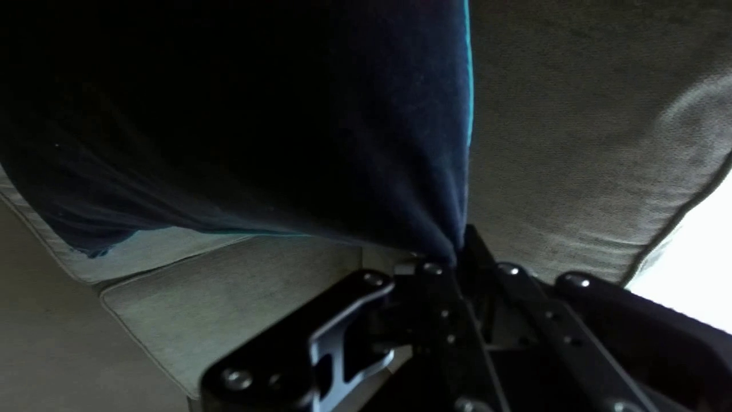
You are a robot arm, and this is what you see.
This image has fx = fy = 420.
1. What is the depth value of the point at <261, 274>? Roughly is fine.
99 centimeters
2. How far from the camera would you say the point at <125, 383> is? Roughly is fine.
200 centimeters
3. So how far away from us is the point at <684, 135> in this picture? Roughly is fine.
39 centimeters
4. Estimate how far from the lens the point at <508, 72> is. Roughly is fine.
43 centimeters
